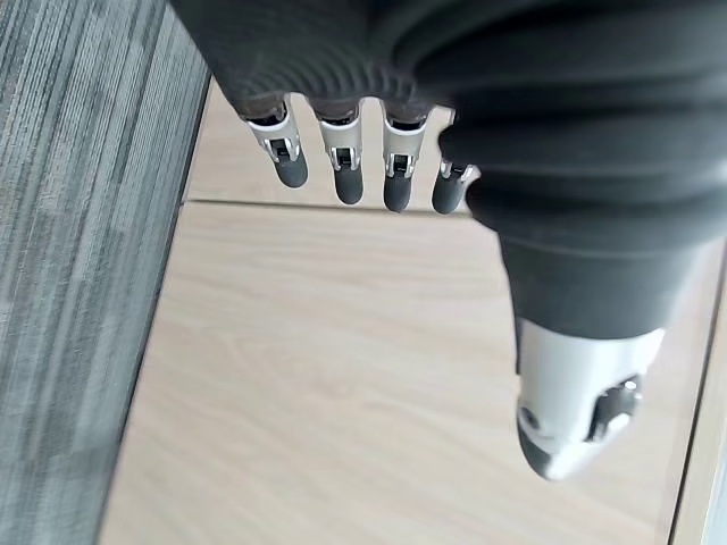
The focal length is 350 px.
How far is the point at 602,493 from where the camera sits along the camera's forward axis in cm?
30.4

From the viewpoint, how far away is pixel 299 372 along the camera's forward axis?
0.482 metres

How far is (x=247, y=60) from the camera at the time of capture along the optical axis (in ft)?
0.247

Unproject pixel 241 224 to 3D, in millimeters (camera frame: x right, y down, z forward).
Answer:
(-214, -111, 586)

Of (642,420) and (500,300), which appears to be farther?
(500,300)

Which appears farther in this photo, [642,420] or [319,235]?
[319,235]

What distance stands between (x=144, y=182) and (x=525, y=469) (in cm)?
72.8

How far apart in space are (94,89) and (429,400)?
678 mm

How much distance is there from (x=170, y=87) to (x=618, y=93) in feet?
2.615

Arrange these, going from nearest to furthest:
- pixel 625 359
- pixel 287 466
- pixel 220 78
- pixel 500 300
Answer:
pixel 625 359 < pixel 220 78 < pixel 500 300 < pixel 287 466

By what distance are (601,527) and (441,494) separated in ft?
0.464

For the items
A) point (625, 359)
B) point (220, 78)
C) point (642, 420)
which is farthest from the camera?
point (642, 420)

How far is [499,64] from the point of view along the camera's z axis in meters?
0.050

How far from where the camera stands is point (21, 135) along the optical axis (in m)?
0.492

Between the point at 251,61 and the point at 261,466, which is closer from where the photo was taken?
the point at 251,61

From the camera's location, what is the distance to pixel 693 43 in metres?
0.039

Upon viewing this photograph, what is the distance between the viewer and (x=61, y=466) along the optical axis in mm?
605

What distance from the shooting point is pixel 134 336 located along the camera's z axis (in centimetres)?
67.3

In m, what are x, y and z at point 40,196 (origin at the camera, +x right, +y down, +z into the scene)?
(-0.487, -0.139, 0.522)

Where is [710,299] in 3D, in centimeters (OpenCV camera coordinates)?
(27.3, 0.6, 28.5)

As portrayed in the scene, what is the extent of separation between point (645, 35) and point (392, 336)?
0.389 m

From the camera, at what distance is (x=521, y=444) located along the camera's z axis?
9.4 cm
